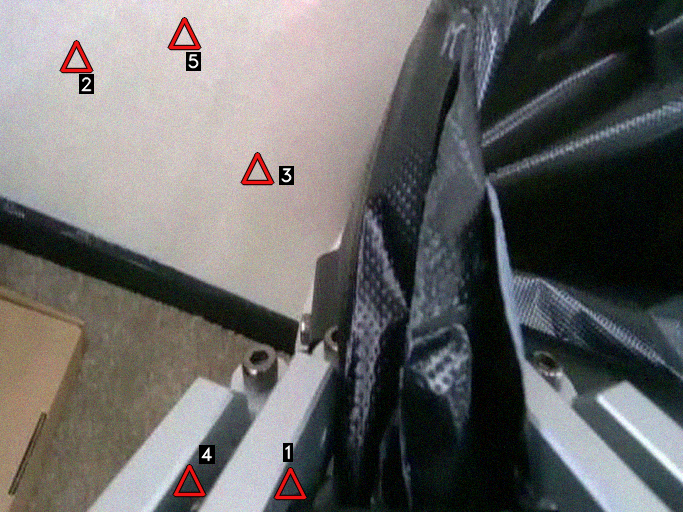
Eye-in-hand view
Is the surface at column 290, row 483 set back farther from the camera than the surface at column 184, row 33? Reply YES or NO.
NO
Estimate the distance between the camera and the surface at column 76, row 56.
12 inches
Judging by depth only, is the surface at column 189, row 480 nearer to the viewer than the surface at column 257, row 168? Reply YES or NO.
YES
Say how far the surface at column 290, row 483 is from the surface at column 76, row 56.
14 inches
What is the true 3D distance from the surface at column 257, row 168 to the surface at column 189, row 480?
13 inches
